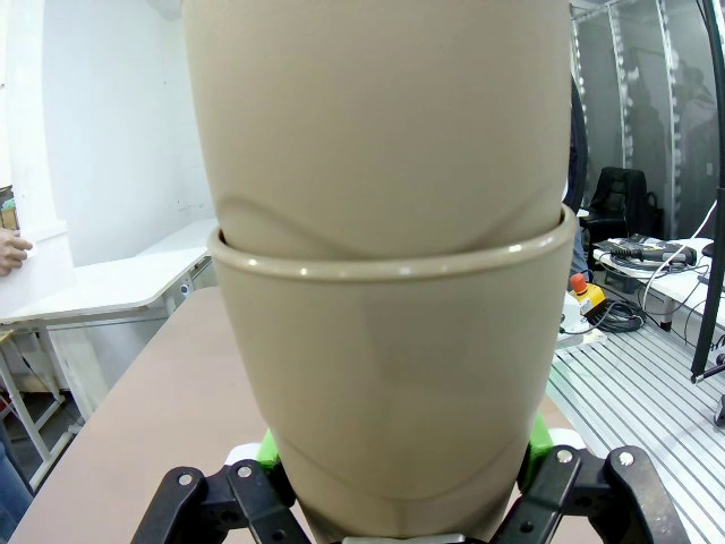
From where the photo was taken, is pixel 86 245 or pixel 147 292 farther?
pixel 86 245

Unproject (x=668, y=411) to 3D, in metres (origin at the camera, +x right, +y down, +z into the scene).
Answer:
(0.502, 0.219, 0.515)

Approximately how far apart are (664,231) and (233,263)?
328.7 cm

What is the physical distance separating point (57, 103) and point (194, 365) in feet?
5.701

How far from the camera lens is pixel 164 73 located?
2.719 m

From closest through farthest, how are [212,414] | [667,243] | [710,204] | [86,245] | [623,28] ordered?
[212,414], [667,243], [86,245], [710,204], [623,28]

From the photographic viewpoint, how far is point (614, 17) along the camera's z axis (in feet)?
7.698

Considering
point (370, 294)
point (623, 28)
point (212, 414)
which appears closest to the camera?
point (370, 294)

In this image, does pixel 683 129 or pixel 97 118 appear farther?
pixel 683 129

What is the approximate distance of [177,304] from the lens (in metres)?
1.348

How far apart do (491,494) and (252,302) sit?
7.4 cm

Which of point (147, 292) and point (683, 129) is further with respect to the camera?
point (683, 129)

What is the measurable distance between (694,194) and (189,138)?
387.2cm

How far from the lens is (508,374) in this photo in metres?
0.072

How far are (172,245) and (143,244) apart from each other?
29.4cm

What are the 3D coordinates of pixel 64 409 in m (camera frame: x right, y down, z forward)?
(-1.883, 0.825, 2.007)

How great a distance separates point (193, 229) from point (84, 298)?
170.7 cm

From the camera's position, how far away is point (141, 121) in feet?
7.748

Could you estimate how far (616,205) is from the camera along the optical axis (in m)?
2.232

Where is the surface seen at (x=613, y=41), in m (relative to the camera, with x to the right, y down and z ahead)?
(2.008, -1.902, 2.461)

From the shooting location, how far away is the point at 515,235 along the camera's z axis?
62mm

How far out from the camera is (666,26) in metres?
1.894

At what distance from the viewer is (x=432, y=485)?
0.263 ft
